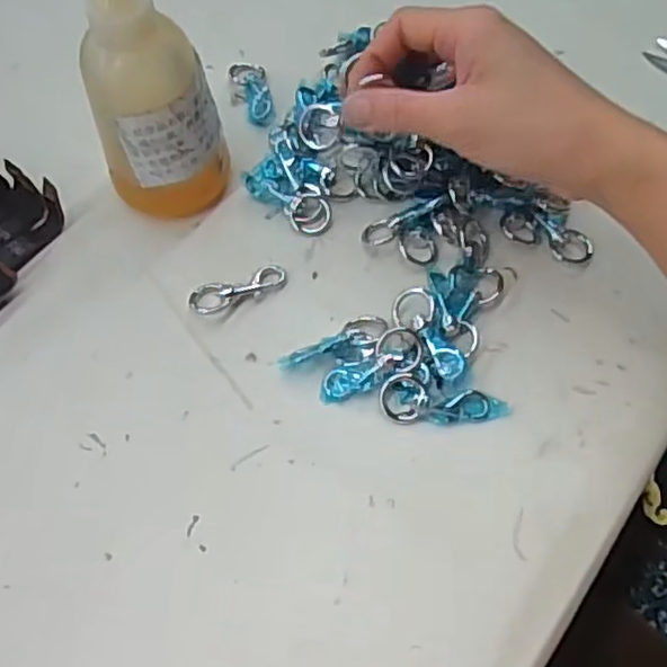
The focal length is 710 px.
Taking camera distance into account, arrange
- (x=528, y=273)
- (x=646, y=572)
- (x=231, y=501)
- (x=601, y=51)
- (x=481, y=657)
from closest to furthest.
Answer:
(x=481, y=657)
(x=231, y=501)
(x=528, y=273)
(x=601, y=51)
(x=646, y=572)

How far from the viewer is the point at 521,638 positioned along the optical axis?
29.2cm

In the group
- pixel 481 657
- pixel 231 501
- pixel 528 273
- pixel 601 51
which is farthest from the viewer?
pixel 601 51

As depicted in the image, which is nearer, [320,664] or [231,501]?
[320,664]

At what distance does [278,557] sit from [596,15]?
0.405 m

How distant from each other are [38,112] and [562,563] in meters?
0.389

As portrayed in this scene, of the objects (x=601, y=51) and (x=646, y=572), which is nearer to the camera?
(x=601, y=51)

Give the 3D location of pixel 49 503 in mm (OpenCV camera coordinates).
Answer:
(-129, 77, 324)

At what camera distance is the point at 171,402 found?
1.140ft

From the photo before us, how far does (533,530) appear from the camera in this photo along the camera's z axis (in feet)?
1.026

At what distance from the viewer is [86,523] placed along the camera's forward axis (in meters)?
0.320

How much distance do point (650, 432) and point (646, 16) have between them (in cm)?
30.5

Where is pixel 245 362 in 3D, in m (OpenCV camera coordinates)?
(-0.044, 0.014, 0.357)

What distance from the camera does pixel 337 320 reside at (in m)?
0.367

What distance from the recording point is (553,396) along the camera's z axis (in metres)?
0.343

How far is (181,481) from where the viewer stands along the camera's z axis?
1.074 ft

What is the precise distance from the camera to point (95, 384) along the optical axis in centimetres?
35.1

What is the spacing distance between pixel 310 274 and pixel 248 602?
166 millimetres

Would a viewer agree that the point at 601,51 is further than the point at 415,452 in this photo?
Yes

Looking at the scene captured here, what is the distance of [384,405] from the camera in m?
0.340

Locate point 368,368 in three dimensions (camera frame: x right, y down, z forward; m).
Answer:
(0.017, 0.017, 0.344)

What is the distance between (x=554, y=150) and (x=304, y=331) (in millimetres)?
146

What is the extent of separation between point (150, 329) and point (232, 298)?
46mm
